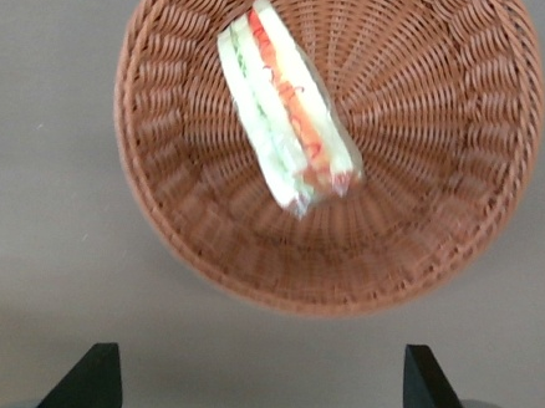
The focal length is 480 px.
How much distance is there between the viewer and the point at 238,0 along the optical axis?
0.347 metres

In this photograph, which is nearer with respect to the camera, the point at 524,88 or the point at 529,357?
the point at 524,88

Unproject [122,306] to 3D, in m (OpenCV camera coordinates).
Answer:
(-0.136, 0.093, 0.448)

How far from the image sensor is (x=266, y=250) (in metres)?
0.396

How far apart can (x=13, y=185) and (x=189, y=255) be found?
17.5 cm

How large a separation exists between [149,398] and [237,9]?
0.366 metres

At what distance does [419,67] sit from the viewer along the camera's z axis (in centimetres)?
35.0

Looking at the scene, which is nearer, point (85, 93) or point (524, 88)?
point (524, 88)

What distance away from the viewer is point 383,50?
348mm

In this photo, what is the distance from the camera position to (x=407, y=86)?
1.166ft

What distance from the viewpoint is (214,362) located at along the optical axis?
0.459 meters

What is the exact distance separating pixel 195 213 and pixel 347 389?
22.7 cm

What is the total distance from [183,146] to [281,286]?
13.4cm

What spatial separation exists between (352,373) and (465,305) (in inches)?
4.83

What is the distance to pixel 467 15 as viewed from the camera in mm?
318

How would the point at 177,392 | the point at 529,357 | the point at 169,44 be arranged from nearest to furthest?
the point at 169,44
the point at 529,357
the point at 177,392

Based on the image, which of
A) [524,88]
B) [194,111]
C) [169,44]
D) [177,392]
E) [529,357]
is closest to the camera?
[524,88]

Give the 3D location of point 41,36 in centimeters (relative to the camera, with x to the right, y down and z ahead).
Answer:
(-17.8, -13.0, 38.1)

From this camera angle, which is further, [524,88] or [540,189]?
[540,189]

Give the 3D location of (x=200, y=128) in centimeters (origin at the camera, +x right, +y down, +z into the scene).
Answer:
(-5.5, -5.9, 37.8)

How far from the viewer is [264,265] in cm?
38.8

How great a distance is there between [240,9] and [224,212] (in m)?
0.156

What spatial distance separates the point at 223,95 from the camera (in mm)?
364
